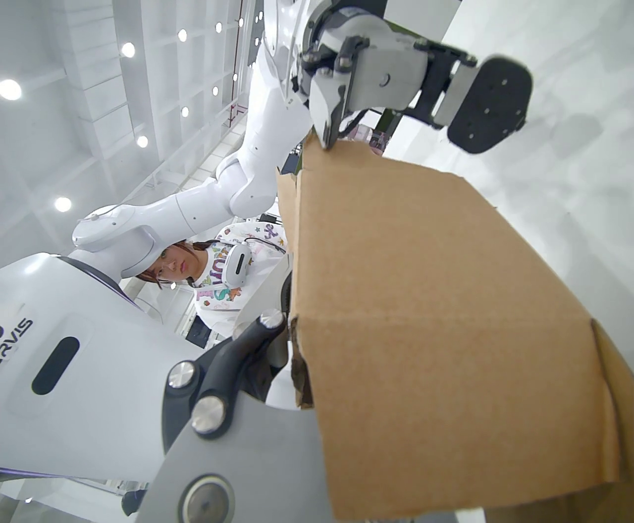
Operator: Give the depth of the carton at x=425, y=322 relative to the camera. Answer in a sentence.
Robot: The camera is 6.0 centimetres from the carton at x=425, y=322.
Operator: How far do you reckon point x=161, y=391 is from the carton at x=425, y=322? Answer in a sentence.
Robot: It's about 42.6 centimetres.
Operator: How far is point x=382, y=61 from point x=408, y=85? Tell me briefly.
Robot: Around 2.6 centimetres, point to point.
Operator: If you measured from the camera, would point x=448, y=63 or point x=510, y=373 be closer? Tell me briefly.
Robot: Point x=510, y=373, by the look of it.
